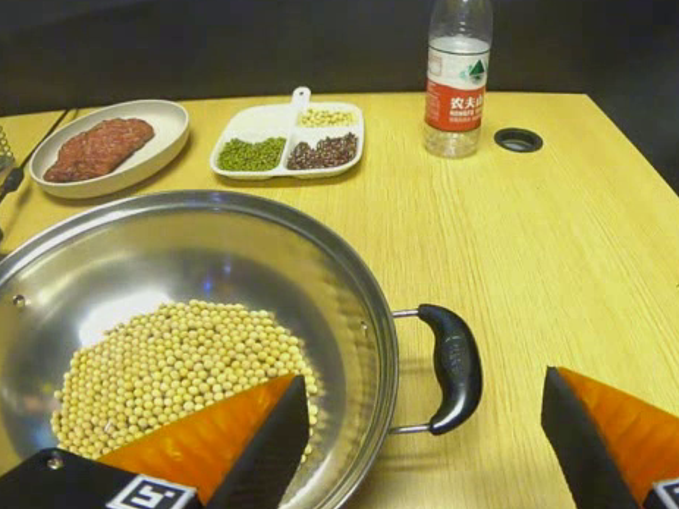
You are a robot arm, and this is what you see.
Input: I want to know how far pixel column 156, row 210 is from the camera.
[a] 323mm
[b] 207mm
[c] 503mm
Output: [a]
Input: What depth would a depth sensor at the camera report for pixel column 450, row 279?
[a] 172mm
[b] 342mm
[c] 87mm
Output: [b]
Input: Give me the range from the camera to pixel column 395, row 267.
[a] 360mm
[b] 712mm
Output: [a]
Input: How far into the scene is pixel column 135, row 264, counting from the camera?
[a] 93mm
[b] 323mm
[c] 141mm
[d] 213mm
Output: [b]
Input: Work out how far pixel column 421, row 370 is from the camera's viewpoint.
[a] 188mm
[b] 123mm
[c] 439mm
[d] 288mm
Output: [d]
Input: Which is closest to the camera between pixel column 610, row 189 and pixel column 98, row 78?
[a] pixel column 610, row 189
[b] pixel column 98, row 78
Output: [a]
